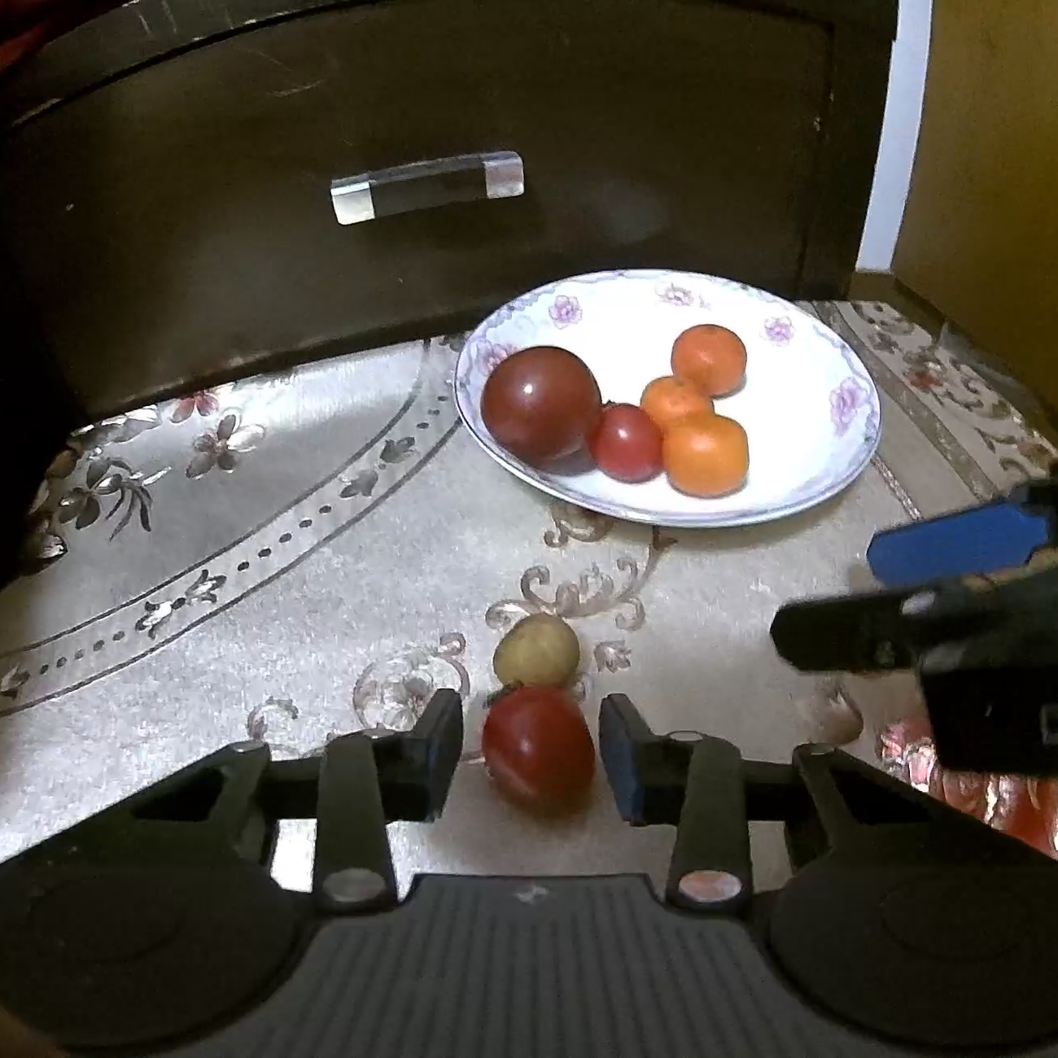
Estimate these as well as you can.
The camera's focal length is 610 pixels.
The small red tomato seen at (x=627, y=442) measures 2.7 centimeters across.
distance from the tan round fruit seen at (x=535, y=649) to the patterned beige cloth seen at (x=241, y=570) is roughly 12.8 centimeters
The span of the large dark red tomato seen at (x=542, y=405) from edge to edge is 4.2 centimeters.
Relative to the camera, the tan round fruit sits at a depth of 17.1 centimeters.
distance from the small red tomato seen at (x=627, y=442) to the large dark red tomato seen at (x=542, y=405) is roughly 3.7 centimeters
